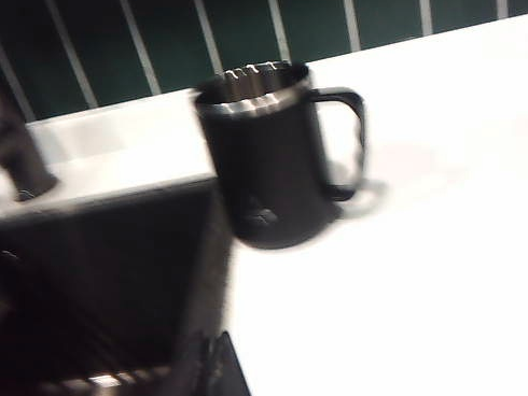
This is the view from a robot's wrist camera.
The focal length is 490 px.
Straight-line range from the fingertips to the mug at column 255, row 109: 214 mm.
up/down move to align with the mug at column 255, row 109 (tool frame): Down: 47 mm.
